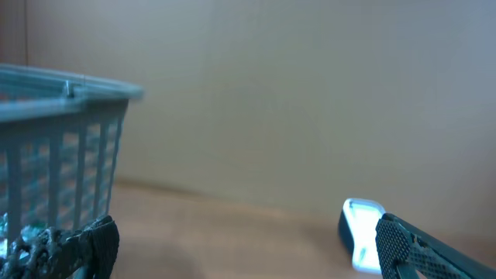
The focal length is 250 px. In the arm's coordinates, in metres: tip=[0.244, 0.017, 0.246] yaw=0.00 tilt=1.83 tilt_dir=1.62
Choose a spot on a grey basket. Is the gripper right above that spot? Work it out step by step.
Grey basket: at (63, 108)
Going straight down, the gripper lands: below the picture
Error right in the picture ≈ -0.159 m
Error up in the picture ≈ 0.122 m
Picture right, in the arm's axes = (cos(yaw), sin(yaw)) = (cos(0.00), sin(0.00)) = (1.000, 0.000)
Picture up, in the arm's axes = (-sin(yaw), cos(yaw)) = (0.000, 1.000)
Move = error right · picture right + error up · picture up = -0.159 · (1.000, 0.000) + 0.122 · (0.000, 1.000) = (-0.159, 0.122) m
Goal = tip + move = (0.244, 0.017) + (-0.159, 0.122) = (0.085, 0.139) m
Distance to move = √((-0.159)² + 0.122²) = 0.200 m
Lined up (within 0.02 m)? 0.200 ≥ 0.02, so no
